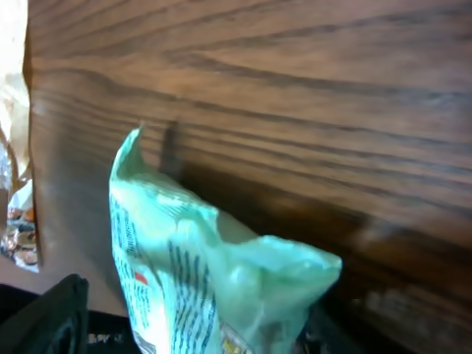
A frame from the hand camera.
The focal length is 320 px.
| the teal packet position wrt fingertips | 0.006 metres to the right, 0.016 metres up and 0.014 metres back |
